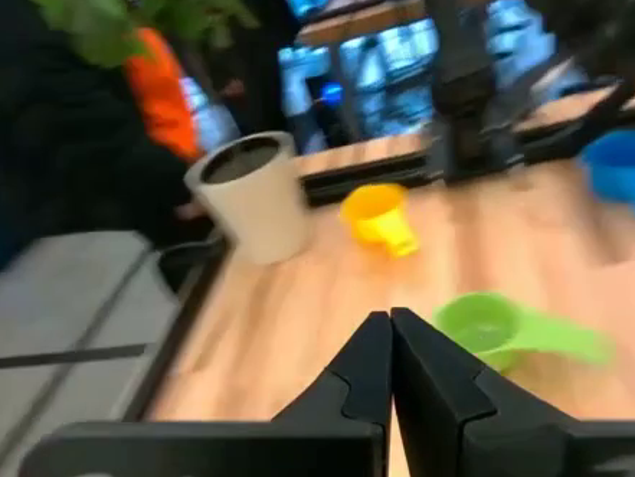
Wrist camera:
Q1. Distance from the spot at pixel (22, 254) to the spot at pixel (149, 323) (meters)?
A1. approximately 1.737 m

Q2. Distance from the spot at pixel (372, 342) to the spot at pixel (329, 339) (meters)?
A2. approximately 0.414 m

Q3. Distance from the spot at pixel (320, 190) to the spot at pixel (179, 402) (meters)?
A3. approximately 0.373 m

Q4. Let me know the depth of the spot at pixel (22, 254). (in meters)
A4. approximately 3.426 m

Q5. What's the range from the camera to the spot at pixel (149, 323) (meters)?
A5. approximately 2.297 m

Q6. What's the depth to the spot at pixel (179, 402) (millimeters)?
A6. approximately 490 mm

